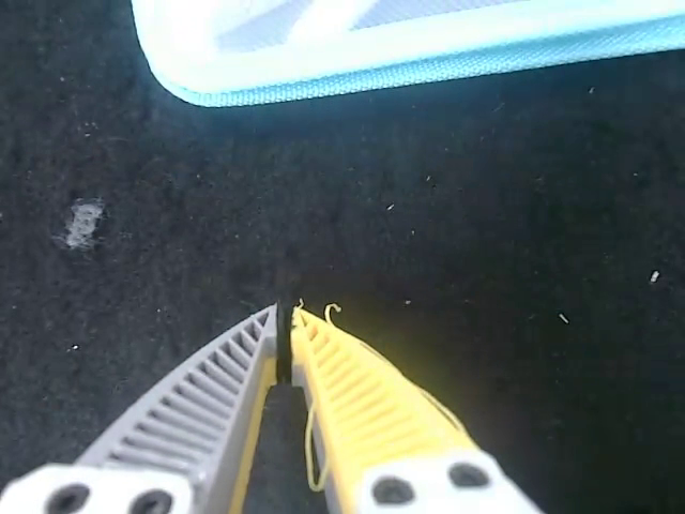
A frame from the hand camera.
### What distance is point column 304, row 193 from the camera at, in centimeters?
Close to 14.9 cm.

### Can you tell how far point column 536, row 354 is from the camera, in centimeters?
Estimated at 13.8 cm.

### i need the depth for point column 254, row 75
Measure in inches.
I'd estimate 5.6 in.

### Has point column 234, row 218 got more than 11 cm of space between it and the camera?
yes

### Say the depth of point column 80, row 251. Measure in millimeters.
About 150 mm.

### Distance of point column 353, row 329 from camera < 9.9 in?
yes

